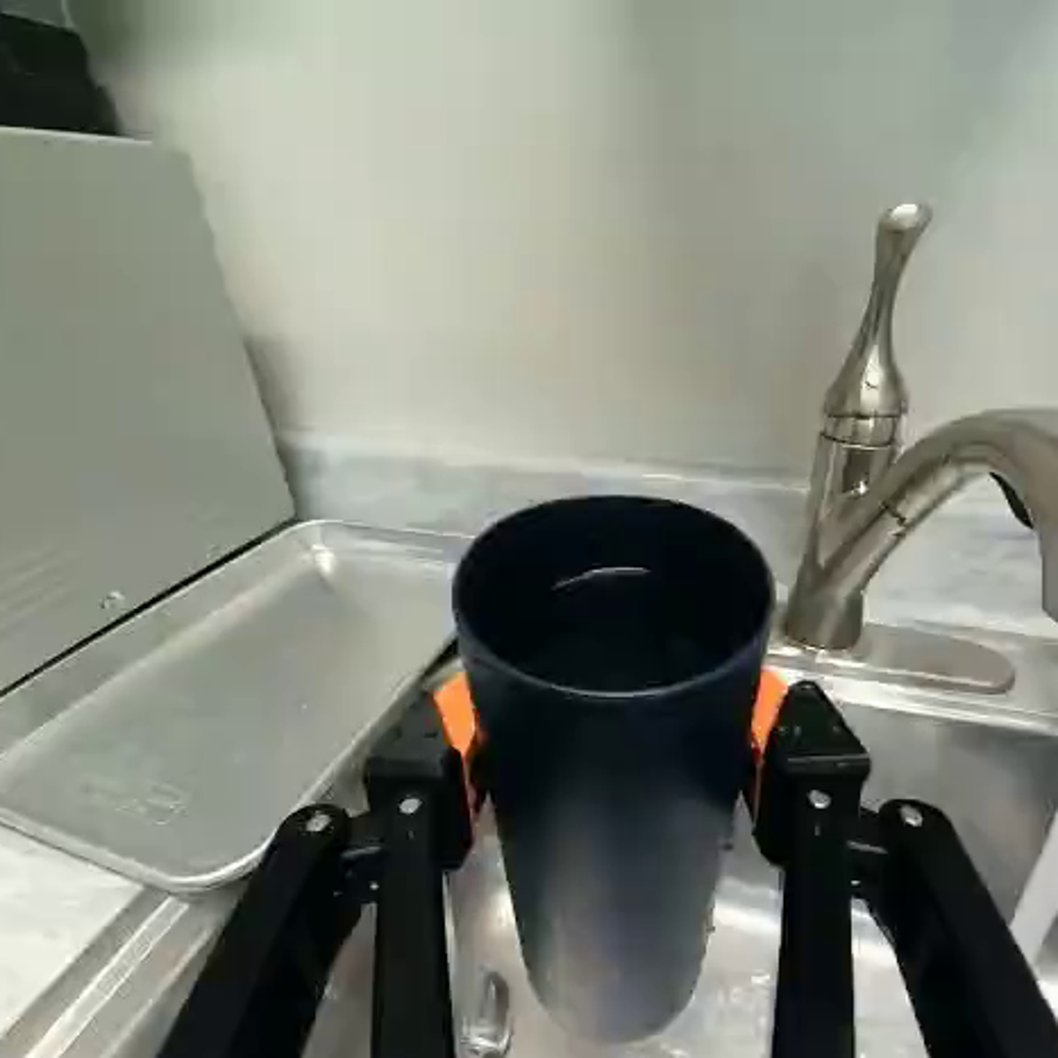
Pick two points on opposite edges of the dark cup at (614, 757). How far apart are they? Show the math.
Physical size ≈ 15.4 cm
Edge pixels: (614, 498), (614, 1038)
Size in pixels = 1038 - 498 = 540 px
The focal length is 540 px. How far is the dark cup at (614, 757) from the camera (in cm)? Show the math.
Depth = focal length × physical size / size in pixels = 540 × 15.4 / 540 = 15.4 cm
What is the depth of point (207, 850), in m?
0.256
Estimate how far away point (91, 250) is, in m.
0.331
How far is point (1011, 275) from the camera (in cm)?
35.5
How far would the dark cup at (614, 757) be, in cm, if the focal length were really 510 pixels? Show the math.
Depth = focal length × physical size / size in pixels = 510 × 15.4 / 540 = 14.5 cm
